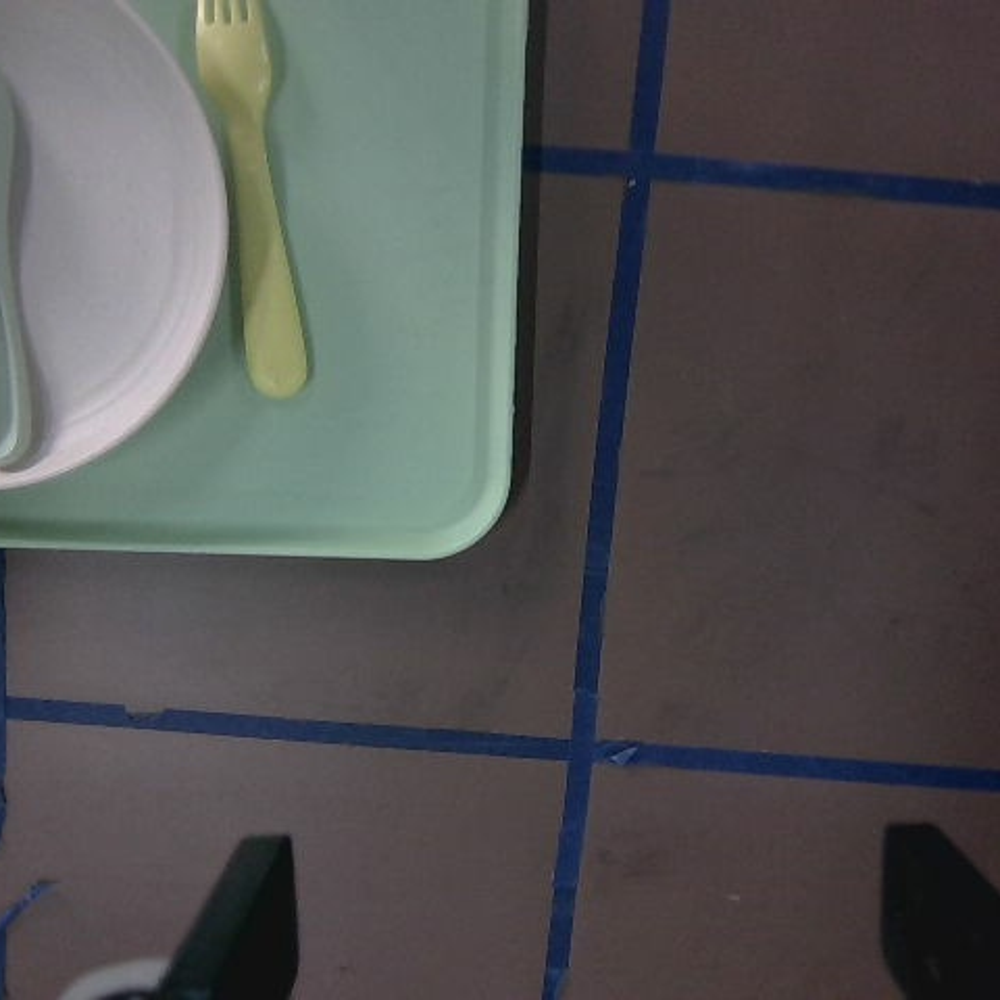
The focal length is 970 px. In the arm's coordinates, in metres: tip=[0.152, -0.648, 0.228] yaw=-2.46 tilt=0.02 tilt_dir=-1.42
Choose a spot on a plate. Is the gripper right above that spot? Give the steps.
Plate: pixel (119, 182)
Going straight down, the gripper lands at: (539, 597)
Error right in the picture ≈ -0.151 m
Error up in the picture ≈ 0.163 m
Picture right, in the arm's axes = (cos(yaw), sin(yaw)) = (cos(-2.46), sin(-2.46)) = (-0.777, -0.630)
Picture up, in the arm's axes = (-sin(yaw), cos(yaw)) = (0.630, -0.777)
Move = error right · picture right + error up · picture up = -0.151 · (-0.777, -0.630) + 0.163 · (0.630, -0.777) = (0.220, -0.032) m
Goal = tip + move = (0.152, -0.648) + (0.220, -0.032) = (0.372, -0.680) m
Length of the move = √(0.220² + (-0.032)²) = 0.222 m
Lined up (within 0.02 m)? 0.222 ≥ 0.02, so no
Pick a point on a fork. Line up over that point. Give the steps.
Fork: pixel (236, 67)
Going straight down, the gripper lands at: (539, 597)
Error right in the picture ≈ -0.106 m
Error up in the picture ≈ 0.202 m
Picture right, in the arm's axes = (cos(yaw), sin(yaw)) = (cos(-2.46), sin(-2.46)) = (-0.777, -0.630)
Picture up, in the arm's axes = (-sin(yaw), cos(yaw)) = (0.630, -0.777)
Move = error right · picture right + error up · picture up = -0.106 · (-0.777, -0.630) + 0.202 · (0.630, -0.777) = (0.210, -0.090) m
Goal = tip + move = (0.152, -0.648) + (0.210, -0.090) = (0.362, -0.738) m
Length of the move = √(0.210² + (-0.090)²) = 0.228 m
Lined up before moving (within 0.02 m)? 0.228 ≥ 0.02, so no
